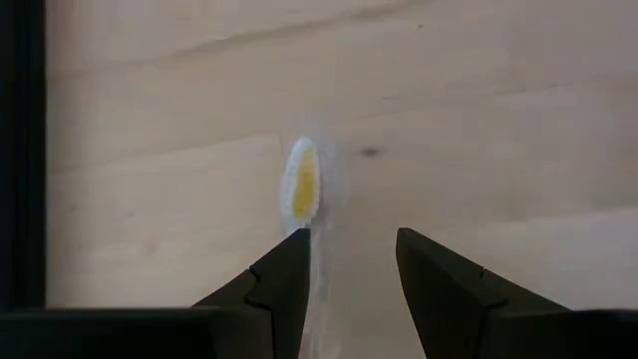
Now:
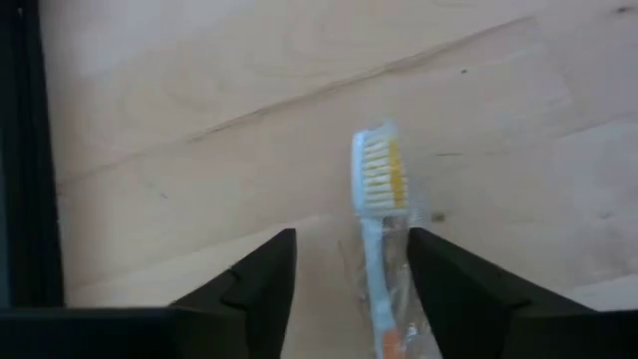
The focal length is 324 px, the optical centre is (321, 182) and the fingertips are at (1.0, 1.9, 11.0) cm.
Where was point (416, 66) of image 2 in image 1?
[380, 15]
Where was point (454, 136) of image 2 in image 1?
[399, 83]
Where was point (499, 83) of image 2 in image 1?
[447, 44]
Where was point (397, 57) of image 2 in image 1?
[365, 5]
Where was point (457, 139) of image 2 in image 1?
[400, 86]
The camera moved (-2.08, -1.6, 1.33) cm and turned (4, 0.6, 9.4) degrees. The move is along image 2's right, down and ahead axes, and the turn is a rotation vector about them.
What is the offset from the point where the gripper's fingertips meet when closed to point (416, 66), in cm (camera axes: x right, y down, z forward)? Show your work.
Same point in image 1: (380, 15)
Lens distortion: small
Without the rotation = (380, 15) rotated by (-4, -0.6, -9.4) degrees = (349, 36)
Shift in x = 349 - 416 = -67 px
Pixels from centre = 349 - 321 = 28 px
Depth = (focal length * move right - pixels from centre * move ahead) / shift = (324 * (-2.08) - 28 * 1.33) / (-67) = (-673.92 - 37.24) / (-67) = -711.16 / (-67) = 10.6 cm
Right of the camera = (x - centre x) * depth / focal length = (416 - 321) * 10.6 / 324 = 3.1 cm
Down from the camera = (y - centre y) * depth / focal length = (66 - 182) * 10.6 / 324 = -3.8 cm
Offset = (right, down, depth) - fingertips = (3.1, -3.8, 10.6) - (1.0, 1.9, 11.0) = (2.1, -5.7, -0.4) cm
Is that point where the fingertips would close? no
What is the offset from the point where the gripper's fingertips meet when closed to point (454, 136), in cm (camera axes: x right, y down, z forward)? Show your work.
Same point in image 1: (399, 83)
Lens distortion: small
Without the rotation = (399, 83) rotated by (-4, -0.6, -9.4) degrees = (379, 97)
Shift in x = 379 - 454 = -75 px
Pixels from centre = 379 - 321 = 58 px
Depth = (focal length * move right - pixels from centre * move ahead) / shift = (324 * (-2.08) - 58 * 1.33) / (-75) = (-673.92 - 77.14) / (-75) = -751.06 / (-75) = 10.0 cm
Right of the camera = (x - centre x) * depth / focal length = (454 - 321) * 10.0 / 324 = 4.1 cm
Down from the camera = (y - centre y) * depth / focal length = (136 - 182) * 10.0 / 324 = -1.4 cm
Offset = (right, down, depth) - fingertips = (4.1, -1.4, 10.0) - (1.0, 1.9, 11.0) = (3.1, -3.3, -1.0) cm
Is that point where the fingertips would close? no
